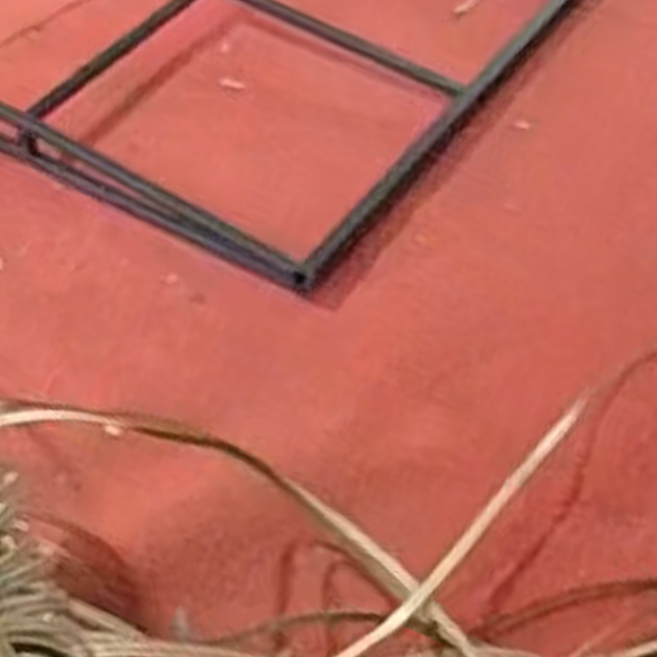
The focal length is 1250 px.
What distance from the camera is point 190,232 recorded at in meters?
1.18

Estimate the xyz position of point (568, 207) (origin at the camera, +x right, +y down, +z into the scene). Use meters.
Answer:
(0.222, -0.114, 1.193)

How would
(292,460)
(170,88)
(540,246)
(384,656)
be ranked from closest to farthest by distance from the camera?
1. (384,656)
2. (292,460)
3. (540,246)
4. (170,88)

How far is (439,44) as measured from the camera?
1404mm

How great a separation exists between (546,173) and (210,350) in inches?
15.14

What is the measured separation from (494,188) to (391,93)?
18.5 cm

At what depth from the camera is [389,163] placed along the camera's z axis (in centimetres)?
123.4

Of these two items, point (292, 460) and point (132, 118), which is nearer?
point (292, 460)

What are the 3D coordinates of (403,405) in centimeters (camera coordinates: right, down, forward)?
(5.9, 6.1, 103.1)

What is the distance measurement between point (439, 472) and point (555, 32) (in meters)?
0.64

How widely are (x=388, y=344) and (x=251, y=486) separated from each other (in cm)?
18.6

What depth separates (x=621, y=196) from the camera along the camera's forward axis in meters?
1.21

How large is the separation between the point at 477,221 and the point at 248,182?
0.23 meters

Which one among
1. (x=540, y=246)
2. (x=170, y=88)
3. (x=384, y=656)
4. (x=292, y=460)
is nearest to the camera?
(x=384, y=656)

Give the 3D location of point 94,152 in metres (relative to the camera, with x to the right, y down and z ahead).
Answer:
(-0.233, -0.175, 1.221)

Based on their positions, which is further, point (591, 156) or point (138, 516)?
point (591, 156)

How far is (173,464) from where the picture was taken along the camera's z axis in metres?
0.98

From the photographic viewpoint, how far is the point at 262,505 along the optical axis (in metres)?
0.96

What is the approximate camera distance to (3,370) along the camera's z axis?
1069 mm

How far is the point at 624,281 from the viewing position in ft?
3.73

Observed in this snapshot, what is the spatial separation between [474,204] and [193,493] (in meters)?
0.41

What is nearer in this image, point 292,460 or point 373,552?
point 373,552

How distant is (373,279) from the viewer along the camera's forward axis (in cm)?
112.0
